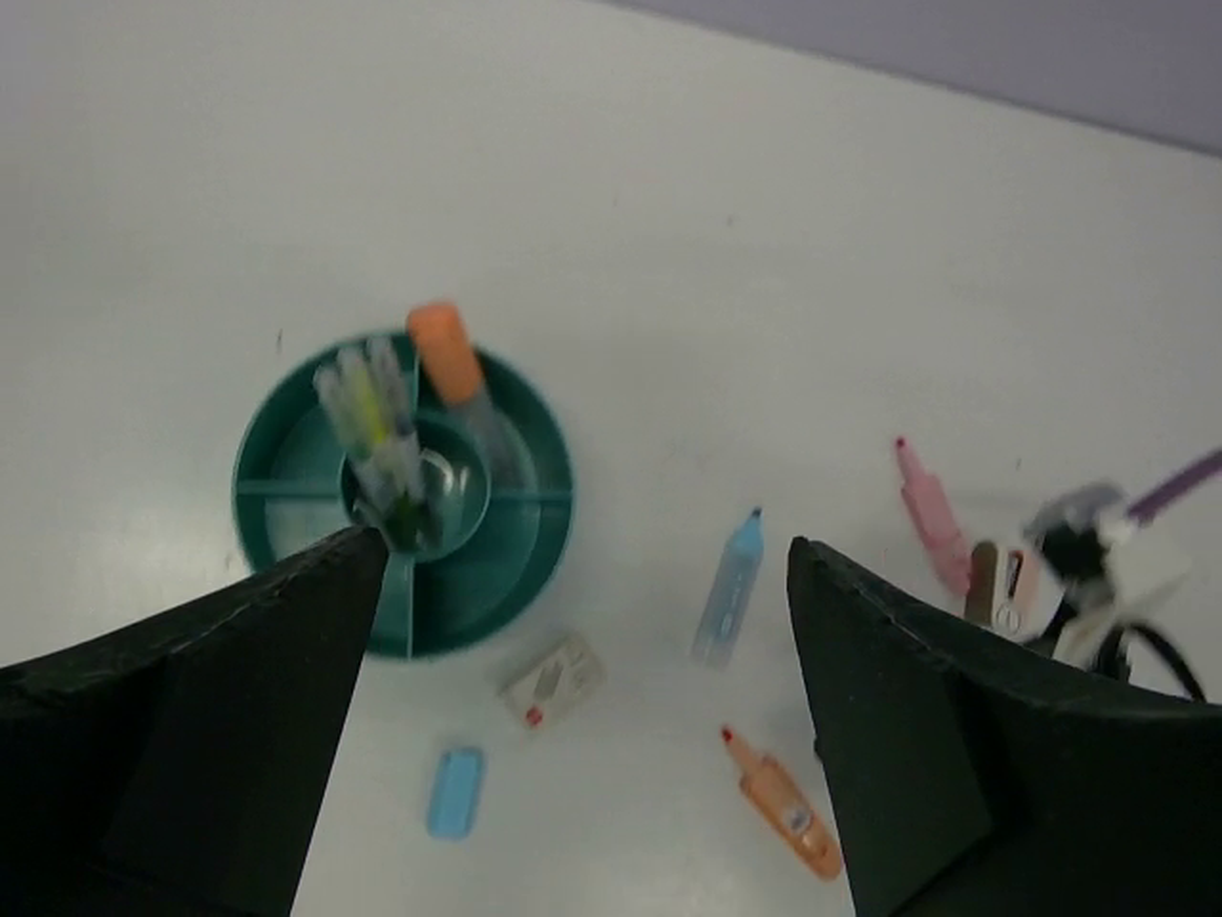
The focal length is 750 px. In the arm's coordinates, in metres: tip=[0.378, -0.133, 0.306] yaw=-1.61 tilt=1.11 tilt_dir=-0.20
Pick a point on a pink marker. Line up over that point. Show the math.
Pink marker: pixel (928, 537)
Going straight down, the gripper lands at: (444, 592)
Error right in the image ≈ 0.324 m
Error up in the image ≈ 0.042 m
Image right, in the arm's axes = (cos(yaw), sin(yaw)) = (cos(-1.61), sin(-1.61)) = (-0.039, -0.999)
Image up, in the arm's axes = (-sin(yaw), cos(yaw)) = (0.999, -0.039)
Move = error right * image right + error up * image up = 0.324 * (-0.039, -0.999) + 0.042 * (0.999, -0.039) = (0.029, -0.325) m
New position = tip + move = (0.378, -0.133) + (0.029, -0.325) = (0.407, -0.458) m
Distance to move = sqrt(0.029^2 + (-0.325)^2) = 0.326 m
Lined up before the move (within 0.02 m)? 0.326 >= 0.02, so no
